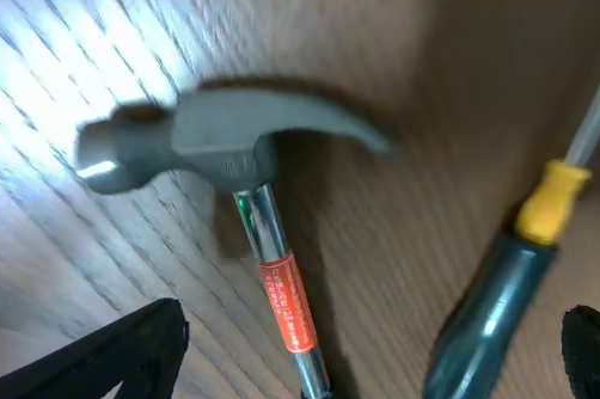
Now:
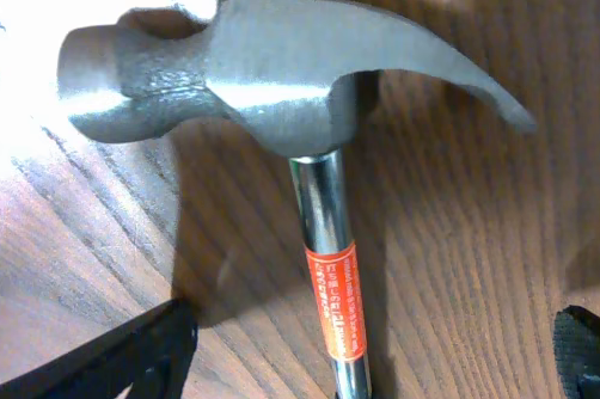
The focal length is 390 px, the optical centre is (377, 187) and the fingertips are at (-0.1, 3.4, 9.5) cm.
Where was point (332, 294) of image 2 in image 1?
[280, 293]
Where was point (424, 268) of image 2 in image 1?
[357, 272]
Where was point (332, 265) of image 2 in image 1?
[276, 269]
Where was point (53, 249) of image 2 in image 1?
[60, 286]
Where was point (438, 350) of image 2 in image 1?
[383, 344]
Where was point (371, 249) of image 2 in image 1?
[312, 261]
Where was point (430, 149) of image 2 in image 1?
[341, 181]
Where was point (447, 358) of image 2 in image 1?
[393, 351]
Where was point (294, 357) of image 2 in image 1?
[263, 363]
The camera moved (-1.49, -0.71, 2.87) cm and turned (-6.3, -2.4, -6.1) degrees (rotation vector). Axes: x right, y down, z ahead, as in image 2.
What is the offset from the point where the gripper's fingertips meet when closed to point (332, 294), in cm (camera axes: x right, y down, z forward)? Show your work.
In image 1: (280, 293)
Lens distortion: small
With the camera's turn undone = (280, 293) rotated by (6.3, 2.4, 6.1) degrees = (291, 238)
Disparity in y = 238 − 294 = -56 px
Pixels from centre = 238 − 187 = 51 px
Depth = (focal length × move down − pixels from centre × move ahead) / disparity = (390 × (-0.71) − 51 × 2.87) / (-56) = (-276.9 − 146.37) / (-56) = -423.27 / (-56) = 7.6 cm
Right of the camera = (x − centre x) × depth / focal length = (332 − 377) × 7.6 / 390 = -0.9 cm
Down from the camera = (y − centre y) × depth / focal length = (294 − 187) × 7.6 / 390 = 2.1 cm
From the fingertips = (right, down, depth) − fingertips = (-0.9, 2.1, 7.6) − (-0.1, 3.4, 9.5) = (-0.8, -1.3, -1.9) cm
Between the fingers? no
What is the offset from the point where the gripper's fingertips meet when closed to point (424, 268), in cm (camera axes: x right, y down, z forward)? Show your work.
In image 1: (357, 272)
Lens distortion: small
With the camera's turn undone = (357, 272) rotated by (6.3, 2.4, 6.1) degrees = (367, 226)
Disparity in x = 367 − 424 = -57 px
Pixels from centre = 367 − 377 = -10 px
Depth = (focal length × move right − pixels from centre × move ahead) / disparity = (390 × (-1.49) − (-10) × 2.87) / (-57) = (-581.1 − (-28.7)) / (-57) = -552.4 / (-57) = 9.7 cm
Right of the camera = (x − centre x) × depth / focal length = (424 − 377) × 9.7 / 390 = 1.2 cm
Down from the camera = (y − centre y) × depth / focal length = (268 − 187) × 9.7 / 390 = 2.0 cm
From the fingertips = (right, down, depth) − fingertips = (1.2, 2.0, 9.7) − (-0.1, 3.4, 9.5) = (1.3, -1.4, 0.2) cm
Between the fingers? maybe
